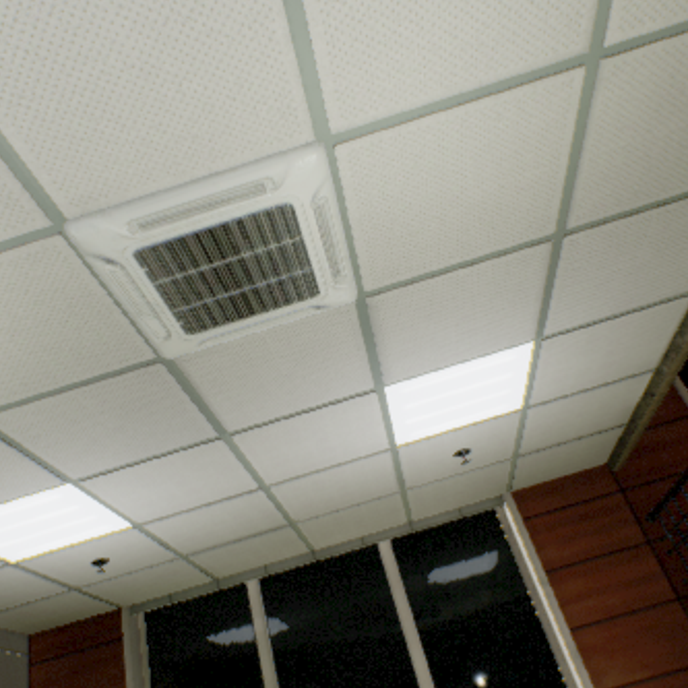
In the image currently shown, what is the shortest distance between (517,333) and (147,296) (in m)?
2.22

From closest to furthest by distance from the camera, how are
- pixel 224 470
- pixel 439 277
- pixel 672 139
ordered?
pixel 672 139, pixel 439 277, pixel 224 470

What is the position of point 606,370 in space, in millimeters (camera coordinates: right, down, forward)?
(1818, 180, 4758)

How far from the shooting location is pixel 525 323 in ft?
12.7

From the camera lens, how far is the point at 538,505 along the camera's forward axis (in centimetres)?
657

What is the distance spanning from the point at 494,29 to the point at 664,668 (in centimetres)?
562

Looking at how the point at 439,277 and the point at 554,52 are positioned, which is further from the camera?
the point at 439,277

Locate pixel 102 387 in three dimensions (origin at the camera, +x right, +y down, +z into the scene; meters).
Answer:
(-1.23, 0.22, 3.27)

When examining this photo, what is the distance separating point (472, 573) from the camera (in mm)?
6509

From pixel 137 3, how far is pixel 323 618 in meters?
5.93

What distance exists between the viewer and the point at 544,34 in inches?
88.1

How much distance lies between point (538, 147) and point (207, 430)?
2.42 metres

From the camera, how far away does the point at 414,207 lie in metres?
2.79

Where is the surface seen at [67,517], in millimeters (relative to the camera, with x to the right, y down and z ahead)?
(-1910, 1186, 4461)

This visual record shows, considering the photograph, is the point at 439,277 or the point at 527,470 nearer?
the point at 439,277

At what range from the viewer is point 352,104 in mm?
2257

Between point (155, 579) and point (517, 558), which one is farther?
point (517, 558)

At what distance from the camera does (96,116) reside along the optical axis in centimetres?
202

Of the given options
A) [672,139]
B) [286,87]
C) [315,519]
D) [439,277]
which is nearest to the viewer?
[286,87]

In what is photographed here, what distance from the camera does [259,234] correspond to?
2.58 m

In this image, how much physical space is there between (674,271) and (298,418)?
233 centimetres

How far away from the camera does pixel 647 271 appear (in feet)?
12.3

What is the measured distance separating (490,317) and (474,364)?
51 centimetres
